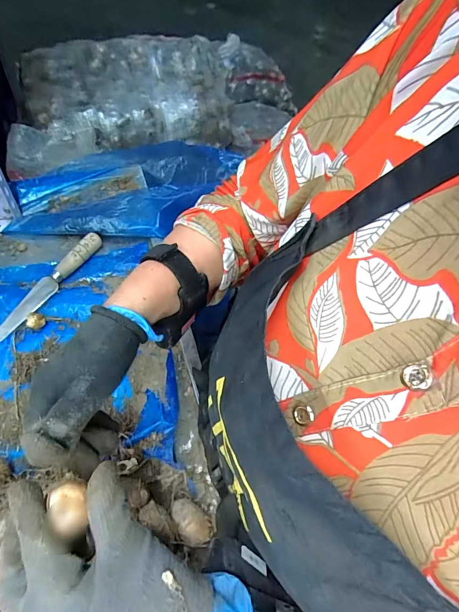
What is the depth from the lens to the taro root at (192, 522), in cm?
39.2
